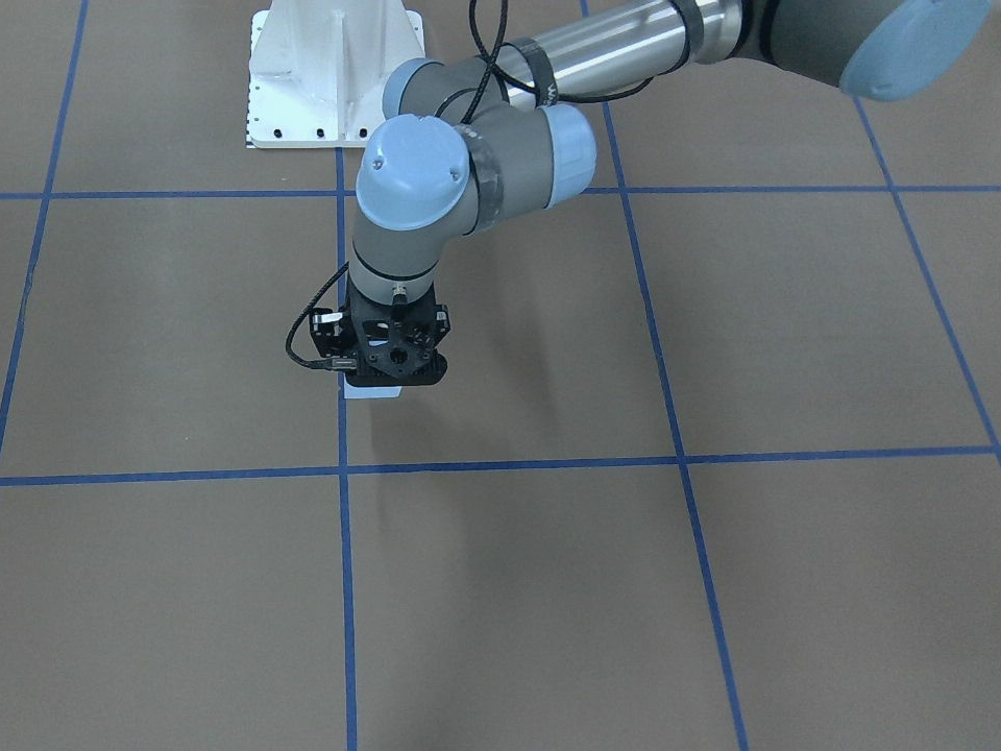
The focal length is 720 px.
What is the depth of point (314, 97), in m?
1.041
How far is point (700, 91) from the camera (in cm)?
111.0
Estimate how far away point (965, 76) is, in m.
1.150
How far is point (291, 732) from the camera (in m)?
0.721
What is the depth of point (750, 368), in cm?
91.7
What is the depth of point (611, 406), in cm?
88.2
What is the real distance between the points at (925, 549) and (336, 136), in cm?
89.5
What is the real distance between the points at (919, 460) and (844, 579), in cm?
19.4
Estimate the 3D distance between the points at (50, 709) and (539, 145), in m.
0.701
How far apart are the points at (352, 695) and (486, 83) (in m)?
0.605
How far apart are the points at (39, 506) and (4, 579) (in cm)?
8.2
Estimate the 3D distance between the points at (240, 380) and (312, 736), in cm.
40.4
